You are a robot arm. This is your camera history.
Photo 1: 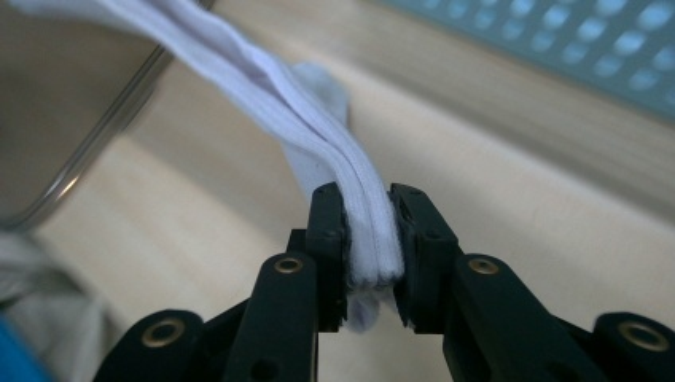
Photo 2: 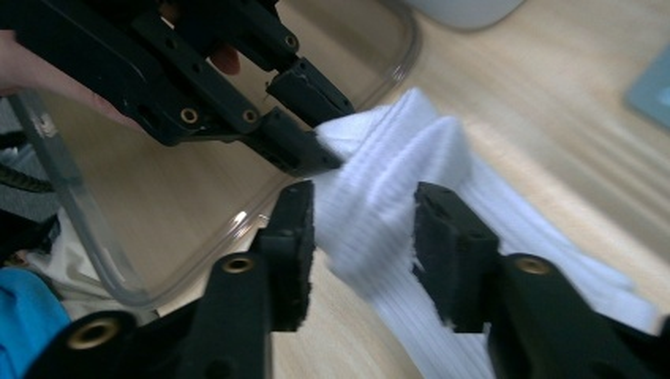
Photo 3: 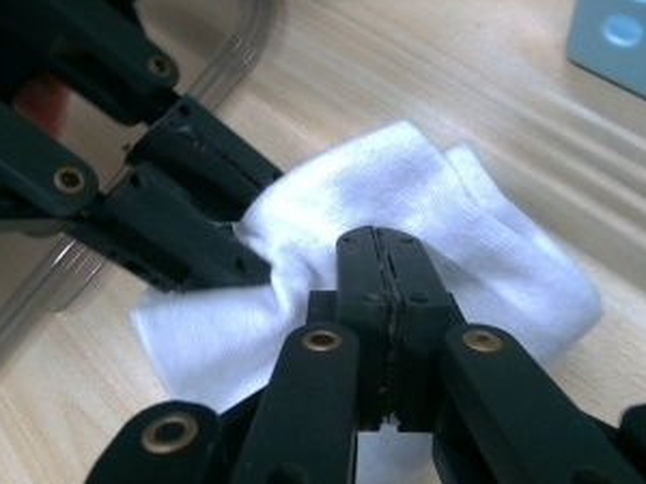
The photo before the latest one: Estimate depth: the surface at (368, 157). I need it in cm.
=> Roughly 11.4 cm.
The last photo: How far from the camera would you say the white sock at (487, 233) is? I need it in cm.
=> Roughly 8.1 cm.
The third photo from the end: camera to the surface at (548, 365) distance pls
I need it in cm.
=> Roughly 4.7 cm.
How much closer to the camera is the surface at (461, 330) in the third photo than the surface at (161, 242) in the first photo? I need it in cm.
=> 13.6 cm.
